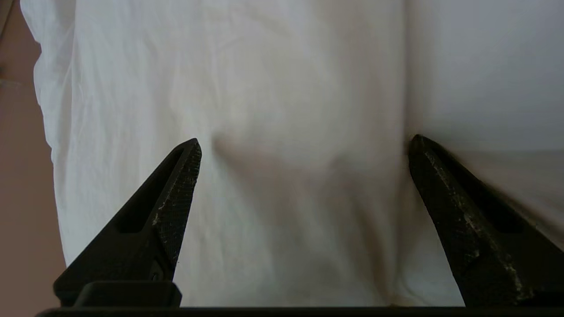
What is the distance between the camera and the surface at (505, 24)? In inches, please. 3.9 in
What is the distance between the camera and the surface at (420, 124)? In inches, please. 4.6 in
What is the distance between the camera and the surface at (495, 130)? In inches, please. 3.9 in
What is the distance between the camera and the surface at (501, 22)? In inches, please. 3.9 in
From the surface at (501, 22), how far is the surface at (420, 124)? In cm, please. 4.3 cm
